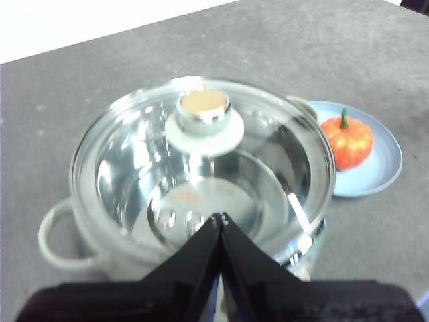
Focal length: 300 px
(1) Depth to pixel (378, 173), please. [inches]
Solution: 17.7
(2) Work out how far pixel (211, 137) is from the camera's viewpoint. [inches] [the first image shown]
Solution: 10.0
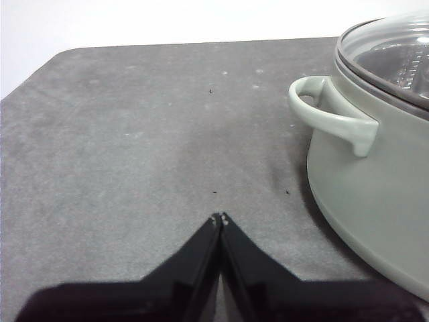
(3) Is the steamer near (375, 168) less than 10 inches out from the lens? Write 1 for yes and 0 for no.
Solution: 1
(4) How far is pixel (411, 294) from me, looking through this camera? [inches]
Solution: 8.0
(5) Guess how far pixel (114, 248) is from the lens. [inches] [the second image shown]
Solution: 10.2
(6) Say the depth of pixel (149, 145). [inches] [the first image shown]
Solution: 14.2
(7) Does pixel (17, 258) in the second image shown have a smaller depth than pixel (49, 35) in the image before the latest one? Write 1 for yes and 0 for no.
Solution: 1
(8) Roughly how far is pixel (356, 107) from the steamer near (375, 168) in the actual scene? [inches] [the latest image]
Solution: 1.5
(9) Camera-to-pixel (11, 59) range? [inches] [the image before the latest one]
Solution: 26.3
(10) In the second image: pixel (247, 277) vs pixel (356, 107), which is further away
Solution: pixel (356, 107)
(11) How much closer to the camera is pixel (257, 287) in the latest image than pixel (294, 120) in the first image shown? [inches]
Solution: 10.5
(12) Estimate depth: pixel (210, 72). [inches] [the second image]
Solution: 22.8
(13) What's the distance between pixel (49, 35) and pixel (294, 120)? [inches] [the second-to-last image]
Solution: 24.7
